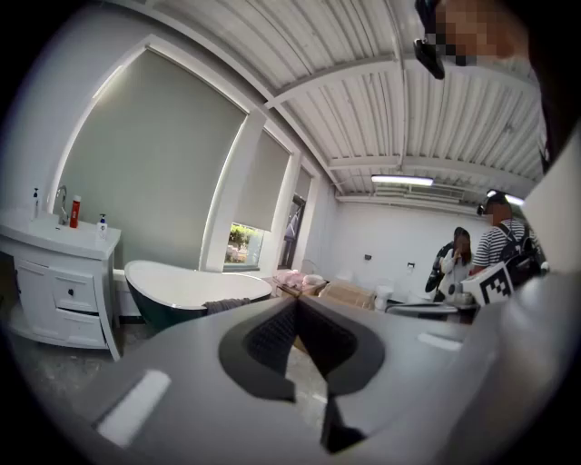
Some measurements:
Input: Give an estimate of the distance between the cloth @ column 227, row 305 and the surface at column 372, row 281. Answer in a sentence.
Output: Going straight from the cloth @ column 227, row 305 to the surface at column 372, row 281 covers 3.57 m.
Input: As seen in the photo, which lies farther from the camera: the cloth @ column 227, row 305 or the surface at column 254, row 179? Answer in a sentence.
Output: Between the cloth @ column 227, row 305 and the surface at column 254, row 179, the more distant from the lens is the surface at column 254, row 179.
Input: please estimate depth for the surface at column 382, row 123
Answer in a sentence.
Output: The surface at column 382, row 123 lies at roughly 1.42 m from the camera.
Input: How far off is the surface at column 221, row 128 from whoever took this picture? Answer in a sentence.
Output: The depth at the surface at column 221, row 128 is 1.25 m.
